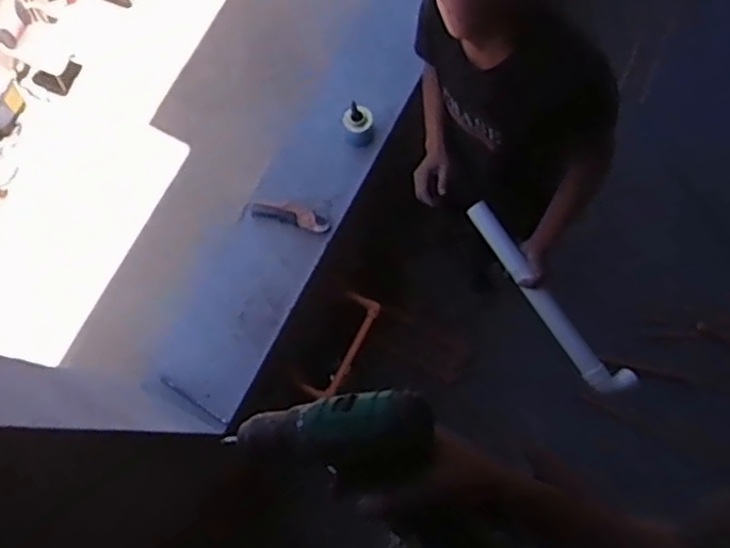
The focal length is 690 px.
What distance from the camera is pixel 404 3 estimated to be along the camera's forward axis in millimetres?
1888

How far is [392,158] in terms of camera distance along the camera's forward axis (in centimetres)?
202.2

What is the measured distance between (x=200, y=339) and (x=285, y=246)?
12.13 inches

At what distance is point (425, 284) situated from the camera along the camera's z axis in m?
2.291

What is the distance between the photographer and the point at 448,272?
2.240m

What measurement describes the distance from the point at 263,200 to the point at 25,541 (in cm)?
104.7

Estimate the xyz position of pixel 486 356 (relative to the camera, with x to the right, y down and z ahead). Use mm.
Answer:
(419, 285, 2381)

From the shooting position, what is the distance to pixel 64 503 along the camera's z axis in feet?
2.835

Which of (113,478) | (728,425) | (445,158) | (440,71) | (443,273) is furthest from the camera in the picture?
(443,273)

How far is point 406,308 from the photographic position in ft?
7.745

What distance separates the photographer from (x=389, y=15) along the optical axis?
1.965 metres

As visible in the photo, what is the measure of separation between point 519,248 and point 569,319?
0.631 ft

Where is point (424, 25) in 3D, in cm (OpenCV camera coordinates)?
(12.4, -51.9, 144.0)

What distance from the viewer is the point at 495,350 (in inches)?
92.69

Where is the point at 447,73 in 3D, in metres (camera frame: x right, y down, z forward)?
(0.169, -0.413, 1.418)

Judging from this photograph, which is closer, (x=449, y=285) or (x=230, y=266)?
(x=230, y=266)

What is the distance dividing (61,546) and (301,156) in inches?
42.95

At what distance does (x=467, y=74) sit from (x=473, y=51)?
6.3 cm

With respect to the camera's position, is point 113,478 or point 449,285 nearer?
point 113,478

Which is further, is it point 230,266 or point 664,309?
point 230,266

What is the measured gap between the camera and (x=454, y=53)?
53.75 inches

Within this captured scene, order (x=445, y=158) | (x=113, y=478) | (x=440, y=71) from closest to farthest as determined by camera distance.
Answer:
(x=113, y=478), (x=440, y=71), (x=445, y=158)

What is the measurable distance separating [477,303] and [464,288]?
72 mm
